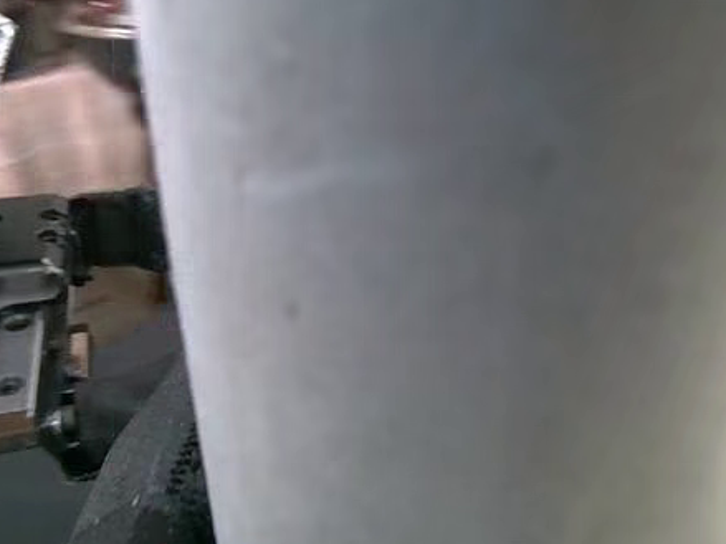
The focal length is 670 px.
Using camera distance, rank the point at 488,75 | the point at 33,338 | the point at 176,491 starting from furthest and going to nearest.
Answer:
the point at 33,338 > the point at 176,491 > the point at 488,75

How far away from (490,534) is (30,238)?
0.13 m

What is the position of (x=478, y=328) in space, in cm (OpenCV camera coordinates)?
(0.9, 0.4, 5.3)

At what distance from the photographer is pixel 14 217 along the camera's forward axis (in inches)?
6.33

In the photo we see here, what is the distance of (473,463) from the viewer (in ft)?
0.20

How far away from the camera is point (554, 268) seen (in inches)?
1.99

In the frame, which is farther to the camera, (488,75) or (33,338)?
(33,338)

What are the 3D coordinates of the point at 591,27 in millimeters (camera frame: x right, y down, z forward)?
(15, -16, 42)

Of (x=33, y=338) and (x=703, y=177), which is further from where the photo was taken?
(x=33, y=338)

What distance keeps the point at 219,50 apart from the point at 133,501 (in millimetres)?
44

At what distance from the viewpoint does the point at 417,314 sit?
54 millimetres

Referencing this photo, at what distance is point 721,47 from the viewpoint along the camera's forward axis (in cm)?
4.3

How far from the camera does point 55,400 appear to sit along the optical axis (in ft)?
0.49

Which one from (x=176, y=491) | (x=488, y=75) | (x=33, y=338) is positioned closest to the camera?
(x=488, y=75)

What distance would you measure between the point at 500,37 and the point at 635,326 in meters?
0.03

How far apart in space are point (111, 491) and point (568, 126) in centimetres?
5.5

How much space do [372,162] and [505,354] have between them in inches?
0.74

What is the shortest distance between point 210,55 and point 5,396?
0.424 ft

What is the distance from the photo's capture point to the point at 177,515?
67 mm

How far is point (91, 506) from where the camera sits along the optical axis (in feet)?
0.22

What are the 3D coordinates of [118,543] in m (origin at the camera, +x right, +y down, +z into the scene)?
(-0.023, 0.025, 0.064)

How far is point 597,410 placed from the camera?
57mm
